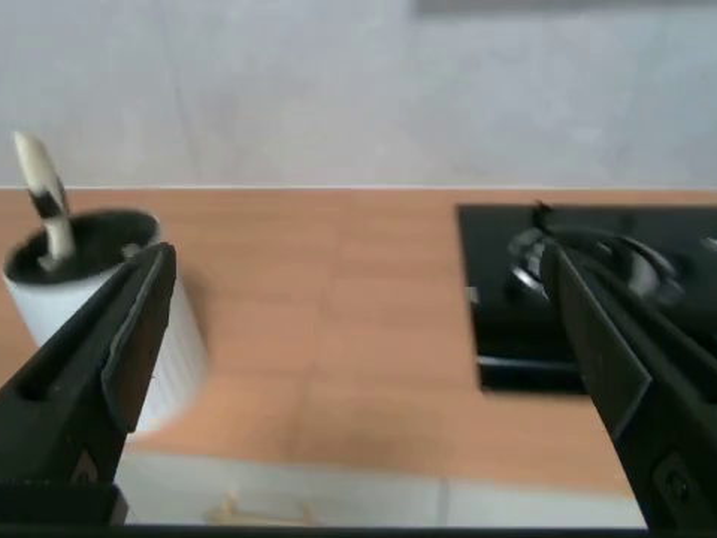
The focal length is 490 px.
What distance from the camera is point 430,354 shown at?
0.591 meters

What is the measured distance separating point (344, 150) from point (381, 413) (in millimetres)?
547

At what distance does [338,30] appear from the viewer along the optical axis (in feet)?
2.575

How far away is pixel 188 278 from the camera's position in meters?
0.724

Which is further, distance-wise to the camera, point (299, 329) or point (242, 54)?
point (242, 54)

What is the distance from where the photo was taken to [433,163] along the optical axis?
91.7cm

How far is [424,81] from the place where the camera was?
2.701 feet

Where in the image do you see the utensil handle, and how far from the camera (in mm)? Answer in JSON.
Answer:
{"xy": [42, 184], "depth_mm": 397}

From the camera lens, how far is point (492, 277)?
27.71 inches

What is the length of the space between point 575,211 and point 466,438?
1.602ft

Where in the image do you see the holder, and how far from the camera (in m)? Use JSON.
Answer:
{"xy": [181, 366], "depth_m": 0.530}

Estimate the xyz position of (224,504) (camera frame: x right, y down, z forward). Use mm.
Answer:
(-163, 285, 575)

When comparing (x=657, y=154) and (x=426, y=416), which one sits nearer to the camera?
(x=426, y=416)

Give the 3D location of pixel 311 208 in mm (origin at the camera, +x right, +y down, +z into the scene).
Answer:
(-88, -111, 884)

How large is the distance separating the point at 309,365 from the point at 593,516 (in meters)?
0.338

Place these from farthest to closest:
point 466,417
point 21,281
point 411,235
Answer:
point 411,235 > point 466,417 > point 21,281

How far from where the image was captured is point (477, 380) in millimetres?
558

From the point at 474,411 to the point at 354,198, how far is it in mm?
496

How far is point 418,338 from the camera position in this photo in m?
0.611
